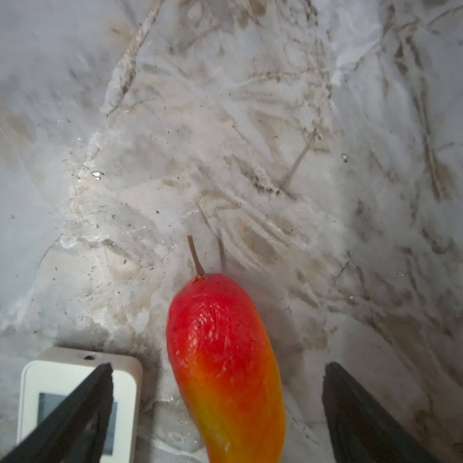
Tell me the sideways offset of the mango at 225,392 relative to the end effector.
3 mm to the right.
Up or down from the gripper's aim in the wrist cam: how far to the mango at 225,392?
7 mm down.
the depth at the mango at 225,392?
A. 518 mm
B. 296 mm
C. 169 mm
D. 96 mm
D
